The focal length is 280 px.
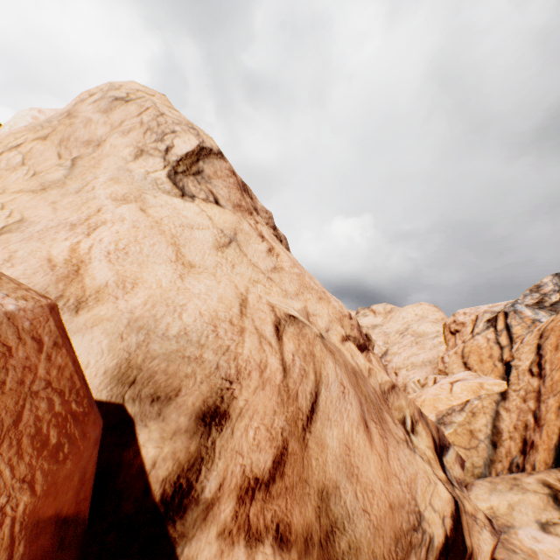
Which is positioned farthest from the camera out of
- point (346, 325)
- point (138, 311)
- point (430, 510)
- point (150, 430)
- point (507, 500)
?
point (507, 500)

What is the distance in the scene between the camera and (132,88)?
999 cm

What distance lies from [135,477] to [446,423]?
20299mm

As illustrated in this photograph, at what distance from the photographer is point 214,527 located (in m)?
2.87

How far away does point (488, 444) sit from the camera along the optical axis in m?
15.8

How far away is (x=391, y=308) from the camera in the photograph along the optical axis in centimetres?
6203

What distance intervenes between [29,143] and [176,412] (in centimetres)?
956

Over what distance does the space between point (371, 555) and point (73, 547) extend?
149 inches

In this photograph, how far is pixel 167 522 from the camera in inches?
108

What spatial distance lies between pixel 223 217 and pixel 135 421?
5.45 m

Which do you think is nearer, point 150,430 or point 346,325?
point 150,430

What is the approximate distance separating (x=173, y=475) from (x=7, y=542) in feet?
4.73

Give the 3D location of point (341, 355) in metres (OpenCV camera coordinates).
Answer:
(1.33, 1.64, 6.06)

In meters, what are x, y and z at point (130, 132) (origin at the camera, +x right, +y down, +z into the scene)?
(-4.24, -4.19, 7.96)

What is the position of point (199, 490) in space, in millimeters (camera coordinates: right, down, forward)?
(-832, 2186, 2908)

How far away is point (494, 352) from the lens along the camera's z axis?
23.8 m

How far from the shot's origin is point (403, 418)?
7.10 m

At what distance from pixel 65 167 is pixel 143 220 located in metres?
2.87

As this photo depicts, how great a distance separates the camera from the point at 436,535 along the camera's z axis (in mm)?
4766

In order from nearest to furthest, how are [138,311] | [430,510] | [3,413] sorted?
[3,413], [138,311], [430,510]

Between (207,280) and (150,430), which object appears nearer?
(150,430)

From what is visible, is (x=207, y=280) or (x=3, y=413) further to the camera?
(x=207, y=280)

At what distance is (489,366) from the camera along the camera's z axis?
23828 millimetres
